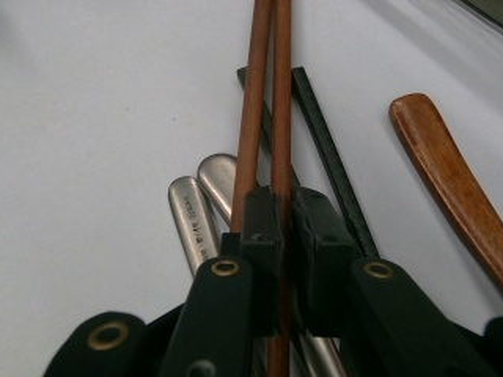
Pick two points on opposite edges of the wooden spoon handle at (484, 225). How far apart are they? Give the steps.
Physical span: about 1.4 cm
Opposite edges: (462, 240), (499, 216)
Apparent span = sqrt((499 - 462)^2 + (240 - 216)^2) = 44 px
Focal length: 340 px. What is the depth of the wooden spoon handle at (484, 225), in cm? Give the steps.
Depth = focal length * physical span / apparent span = 340 * 1.4 / 44 = 10.8 cm
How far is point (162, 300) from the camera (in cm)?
11.4
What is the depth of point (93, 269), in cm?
12.0
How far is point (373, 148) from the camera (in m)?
0.127
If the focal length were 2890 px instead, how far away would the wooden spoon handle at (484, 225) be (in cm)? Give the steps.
Depth = focal length * physical span / apparent span = 2890 * 1.4 / 44 = 92.0 cm
